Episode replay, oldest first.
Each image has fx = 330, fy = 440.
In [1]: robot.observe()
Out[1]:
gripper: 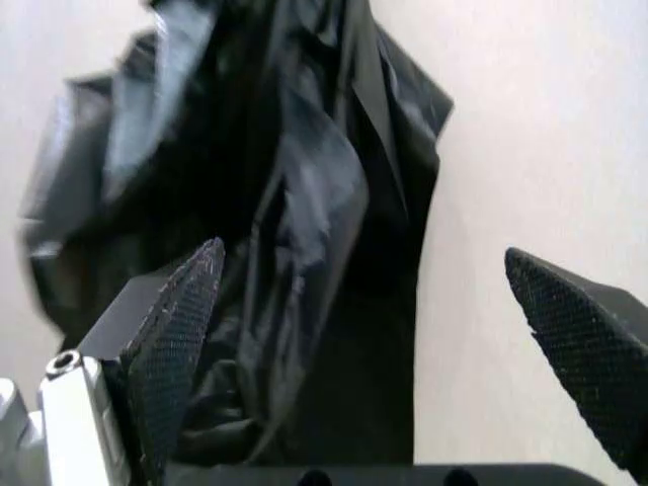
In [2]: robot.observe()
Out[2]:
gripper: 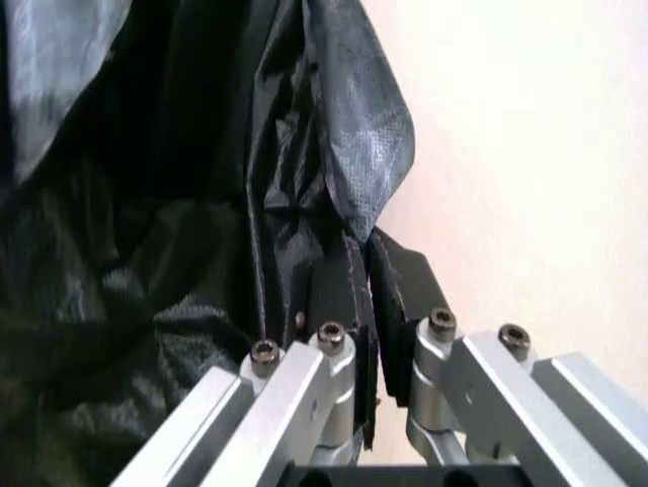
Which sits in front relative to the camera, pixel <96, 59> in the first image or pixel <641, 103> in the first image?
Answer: Pixel <641, 103> in the first image
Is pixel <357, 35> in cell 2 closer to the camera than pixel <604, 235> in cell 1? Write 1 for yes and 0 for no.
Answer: 1
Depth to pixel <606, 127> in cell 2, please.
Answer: 278 millimeters
